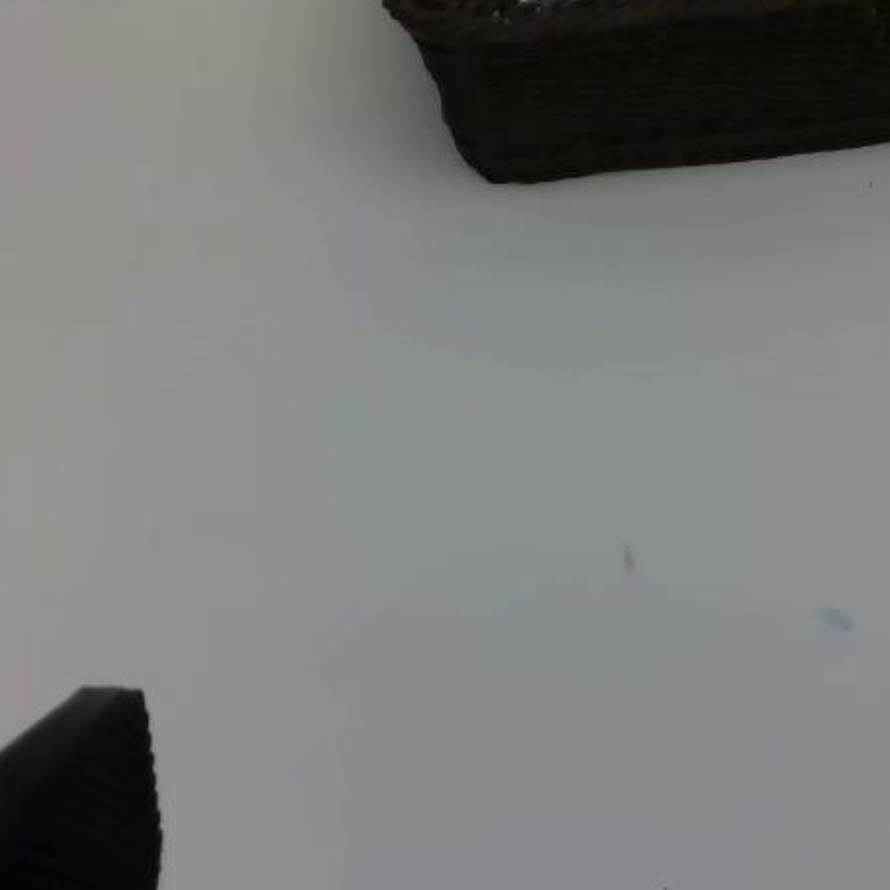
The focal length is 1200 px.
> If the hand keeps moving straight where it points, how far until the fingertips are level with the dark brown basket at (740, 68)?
about 36.2 cm
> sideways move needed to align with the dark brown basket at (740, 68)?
8.7 cm to the right
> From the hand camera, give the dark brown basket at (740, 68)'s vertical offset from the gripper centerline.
2.3 cm up
